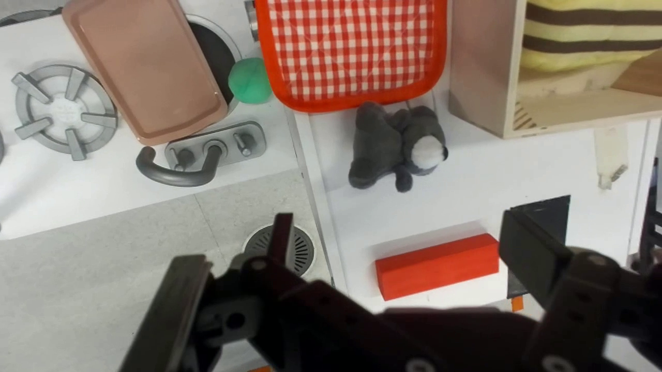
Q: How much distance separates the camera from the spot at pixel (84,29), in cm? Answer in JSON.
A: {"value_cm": 52.1}
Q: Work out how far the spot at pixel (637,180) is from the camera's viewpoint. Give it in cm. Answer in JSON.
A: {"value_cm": 29.0}
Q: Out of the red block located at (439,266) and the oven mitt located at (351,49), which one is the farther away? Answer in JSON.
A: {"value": "red block"}
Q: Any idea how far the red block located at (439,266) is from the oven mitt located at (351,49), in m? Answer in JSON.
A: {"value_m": 0.164}
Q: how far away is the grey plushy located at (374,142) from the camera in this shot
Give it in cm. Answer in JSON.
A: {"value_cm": 21.9}
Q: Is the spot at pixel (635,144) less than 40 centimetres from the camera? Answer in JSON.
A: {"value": true}
